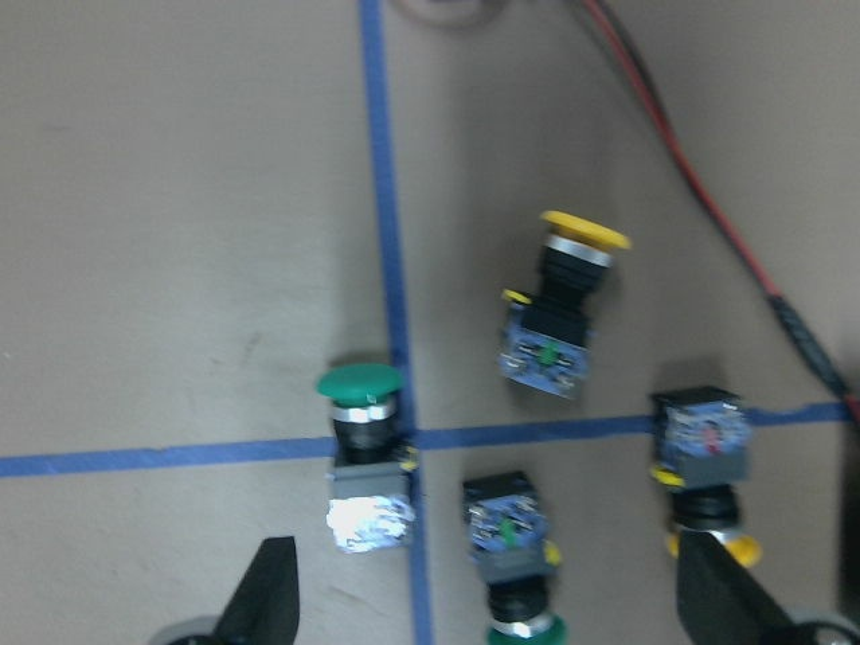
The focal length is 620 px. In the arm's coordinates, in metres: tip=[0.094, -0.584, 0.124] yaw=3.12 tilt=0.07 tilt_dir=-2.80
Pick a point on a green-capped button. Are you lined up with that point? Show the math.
Green-capped button: at (363, 383)
Spot straight below the gripper: (443, 416)
Gap right in the picture ≈ -0.037 m
Gap up in the picture ≈ 0.023 m
Picture right, in the arm's axes = (cos(yaw), sin(yaw)) = (cos(3.12), sin(3.12)) = (-1.000, 0.022)
Picture up, in the arm's axes = (-sin(yaw), cos(yaw)) = (-0.022, -1.000)
Move = gap right × picture right + gap up × picture up = -0.037 × (-1.000, 0.022) + 0.023 × (-0.022, -1.000) = (0.036, -0.024) m
New position = tip + move = (0.094, -0.584) + (0.036, -0.024) = (0.130, -0.608) m
Length of the move = √(0.036² + (-0.024)²) = 0.043 m
Lined up (within 0.02 m)? 0.043 ≥ 0.02, so no
